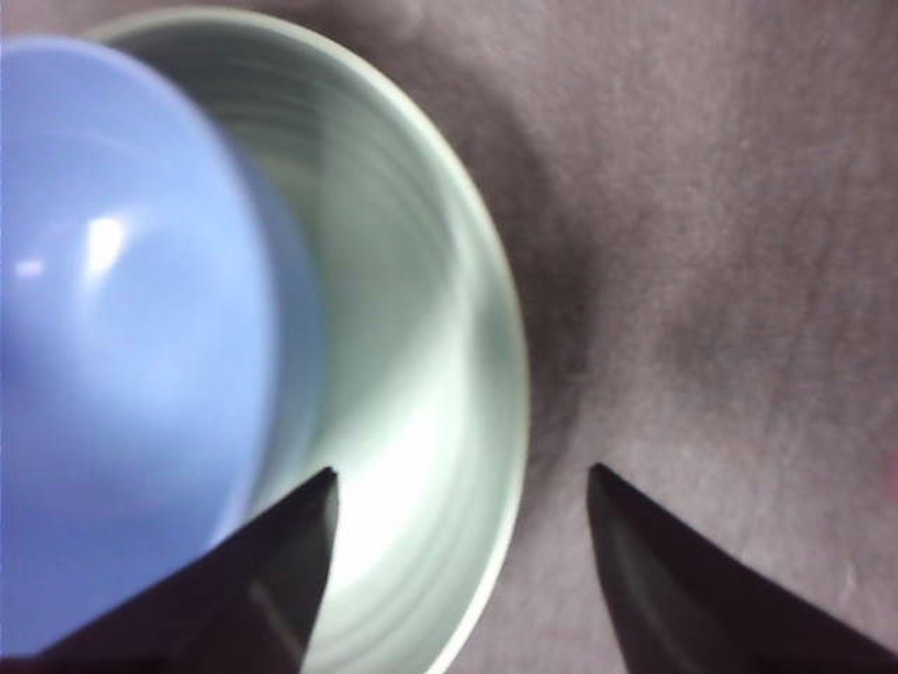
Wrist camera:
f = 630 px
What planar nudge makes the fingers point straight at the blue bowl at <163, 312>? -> 9.1 centimetres left and 0.8 centimetres up should do it.
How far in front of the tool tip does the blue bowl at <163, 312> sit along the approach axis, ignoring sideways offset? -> The blue bowl at <163, 312> is 7.9 centimetres ahead.
